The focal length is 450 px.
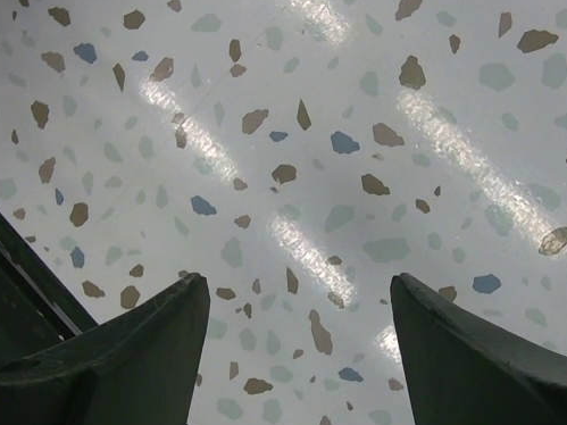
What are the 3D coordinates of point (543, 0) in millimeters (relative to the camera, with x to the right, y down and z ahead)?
(144, -117, 243)

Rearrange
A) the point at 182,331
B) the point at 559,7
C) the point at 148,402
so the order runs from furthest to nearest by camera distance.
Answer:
the point at 559,7, the point at 182,331, the point at 148,402

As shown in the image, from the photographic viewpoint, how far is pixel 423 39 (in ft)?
0.855

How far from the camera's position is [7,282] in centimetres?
34.6

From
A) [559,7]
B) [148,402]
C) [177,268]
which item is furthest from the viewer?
[177,268]

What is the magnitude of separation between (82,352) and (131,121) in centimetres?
25.5

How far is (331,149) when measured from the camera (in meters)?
0.279

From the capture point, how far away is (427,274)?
270 mm

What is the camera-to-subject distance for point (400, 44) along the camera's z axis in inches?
10.39

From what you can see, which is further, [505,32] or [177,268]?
[177,268]

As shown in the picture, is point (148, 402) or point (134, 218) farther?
point (134, 218)

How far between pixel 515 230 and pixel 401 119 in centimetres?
9.3

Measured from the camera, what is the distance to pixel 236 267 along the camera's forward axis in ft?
0.989

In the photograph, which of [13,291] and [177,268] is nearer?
[177,268]

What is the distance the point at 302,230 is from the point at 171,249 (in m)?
0.095

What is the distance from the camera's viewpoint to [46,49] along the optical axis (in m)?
0.325

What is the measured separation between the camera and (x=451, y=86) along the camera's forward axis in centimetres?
25.8

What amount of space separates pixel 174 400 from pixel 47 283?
0.904 ft

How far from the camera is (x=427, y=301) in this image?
112 millimetres

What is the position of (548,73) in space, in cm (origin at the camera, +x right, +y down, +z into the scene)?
(14.8, -7.8, 24.5)

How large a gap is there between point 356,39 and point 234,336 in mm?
208

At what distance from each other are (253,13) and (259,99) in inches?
2.10

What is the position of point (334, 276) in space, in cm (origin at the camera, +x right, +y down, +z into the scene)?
(3.3, 4.1, 28.5)
